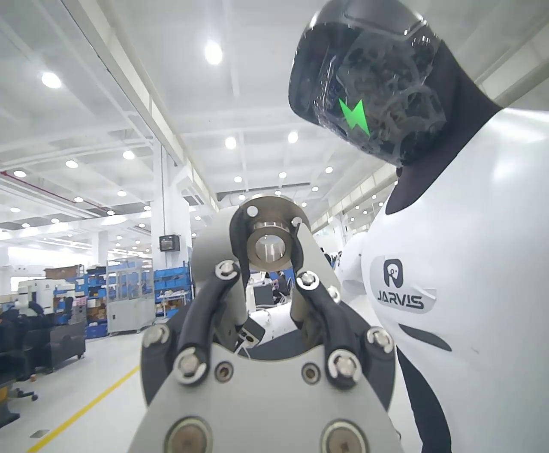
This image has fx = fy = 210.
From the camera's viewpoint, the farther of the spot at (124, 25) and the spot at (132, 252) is the spot at (132, 252).
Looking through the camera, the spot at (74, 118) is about 4.36 m away.
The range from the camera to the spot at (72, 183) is 5.96 m.
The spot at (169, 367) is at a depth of 0.07 m.
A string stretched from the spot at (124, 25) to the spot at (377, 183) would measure 7.82 m.
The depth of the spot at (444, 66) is 0.21 m.
